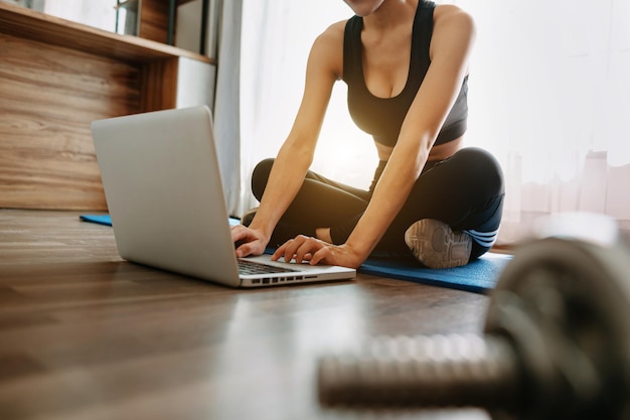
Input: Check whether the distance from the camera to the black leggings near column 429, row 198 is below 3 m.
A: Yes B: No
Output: A
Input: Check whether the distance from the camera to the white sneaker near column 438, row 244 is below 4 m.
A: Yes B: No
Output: A
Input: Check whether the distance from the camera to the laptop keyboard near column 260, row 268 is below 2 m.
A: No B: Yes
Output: B
